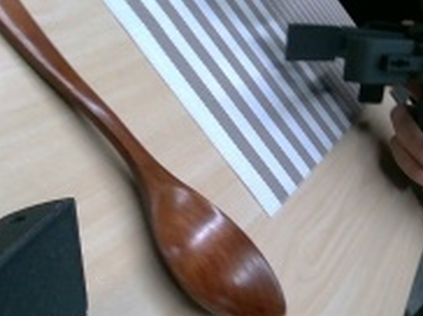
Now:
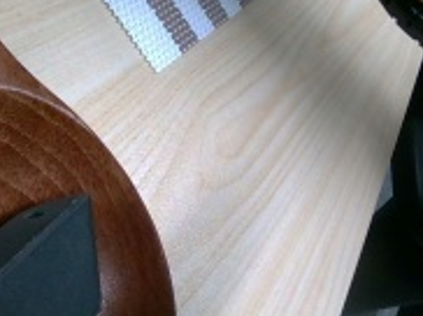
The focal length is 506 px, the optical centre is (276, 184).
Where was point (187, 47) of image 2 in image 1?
[283, 200]
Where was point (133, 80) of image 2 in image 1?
[259, 223]
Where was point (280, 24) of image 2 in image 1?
[334, 177]
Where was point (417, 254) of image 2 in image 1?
out of view
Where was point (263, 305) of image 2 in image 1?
out of view
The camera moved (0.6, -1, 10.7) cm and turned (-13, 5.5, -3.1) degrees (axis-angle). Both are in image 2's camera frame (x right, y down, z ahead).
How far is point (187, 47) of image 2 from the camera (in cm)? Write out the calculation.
In image 1: (283, 200)
Lens distortion: small
Corrected for the turn = (283, 200) rotated by (13, -5.5, 3.1) degrees = (236, 83)
Disparity in x = 236 - 187 = 49 px
Pixels from centre = 236 - 276 = -40 px
Depth = (focal length × move right - pixels from centre × move ahead) / disparity = (506 × 0.6 - (-40) × 10.7) / 49 = (303.6 - (-428)) / 49 = 731.6 / 49 = 14.9 cm
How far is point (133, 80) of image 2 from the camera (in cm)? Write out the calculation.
In image 1: (259, 223)
Lens distortion: small
Corrected for the turn = (259, 223) rotated by (13, -5.5, 3.1) degrees = (211, 105)
Disparity in x = 211 - 133 = 78 px
Pixels from centre = 211 - 276 = -65 px
Depth = (focal length × move right - pixels from centre × move ahead) / disparity = (506 × 0.6 - (-65) × 10.7) / 78 = (303.6 - (-695.5)) / 78 = 999.1 / 78 = 12.8 cm
